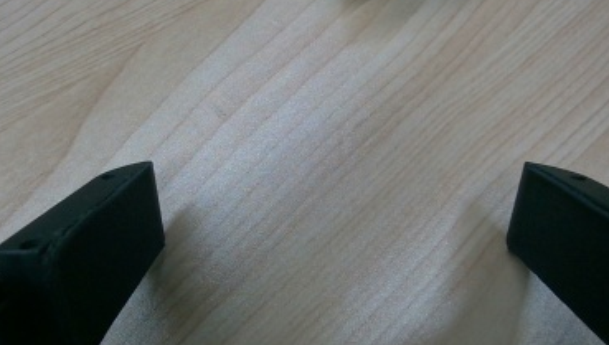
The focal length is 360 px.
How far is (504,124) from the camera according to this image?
0.361 feet

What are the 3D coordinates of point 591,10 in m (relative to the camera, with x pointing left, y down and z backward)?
(-0.105, -0.059, -0.130)

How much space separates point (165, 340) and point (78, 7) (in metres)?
0.122

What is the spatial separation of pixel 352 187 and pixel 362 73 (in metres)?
0.041

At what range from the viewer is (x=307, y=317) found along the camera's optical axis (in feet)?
0.288

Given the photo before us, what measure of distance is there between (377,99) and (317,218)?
0.044 m

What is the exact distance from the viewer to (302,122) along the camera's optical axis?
111 mm

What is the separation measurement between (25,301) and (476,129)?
0.114 m

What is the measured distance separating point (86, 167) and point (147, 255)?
0.147 feet

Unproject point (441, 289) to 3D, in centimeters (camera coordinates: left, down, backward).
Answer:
(-3.5, 3.0, -9.0)

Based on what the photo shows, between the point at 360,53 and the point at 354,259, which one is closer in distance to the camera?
the point at 354,259

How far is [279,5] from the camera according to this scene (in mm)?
131

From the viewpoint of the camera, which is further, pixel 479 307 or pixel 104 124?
pixel 104 124

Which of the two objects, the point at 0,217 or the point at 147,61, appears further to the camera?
the point at 147,61

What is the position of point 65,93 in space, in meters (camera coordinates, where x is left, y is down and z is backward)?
(0.078, -0.026, -0.116)

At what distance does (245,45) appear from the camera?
4.86 inches

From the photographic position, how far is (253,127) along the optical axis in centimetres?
11.0

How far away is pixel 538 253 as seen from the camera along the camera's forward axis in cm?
7.6

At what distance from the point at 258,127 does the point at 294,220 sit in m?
0.031

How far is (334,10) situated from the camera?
13.0 centimetres

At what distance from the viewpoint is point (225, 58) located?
12.1 centimetres
